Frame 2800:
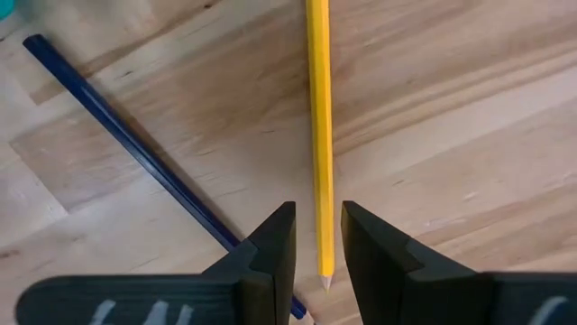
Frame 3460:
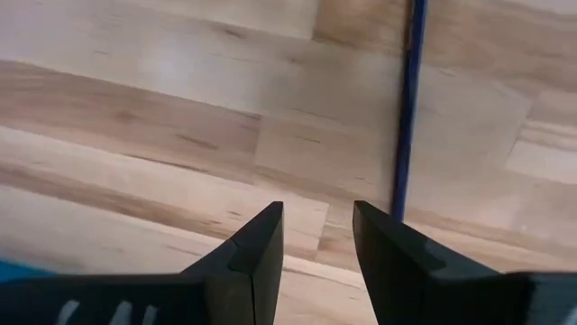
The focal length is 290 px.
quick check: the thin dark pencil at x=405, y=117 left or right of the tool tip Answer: right
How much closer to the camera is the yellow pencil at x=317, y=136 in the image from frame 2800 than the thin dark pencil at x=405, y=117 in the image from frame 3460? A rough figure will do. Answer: 4 centimetres
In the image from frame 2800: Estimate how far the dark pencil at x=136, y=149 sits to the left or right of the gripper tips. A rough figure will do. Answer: left 7 centimetres
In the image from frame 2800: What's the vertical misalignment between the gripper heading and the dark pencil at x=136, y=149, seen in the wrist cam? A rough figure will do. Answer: up 2 centimetres
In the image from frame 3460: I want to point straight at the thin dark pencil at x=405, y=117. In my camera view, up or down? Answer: up
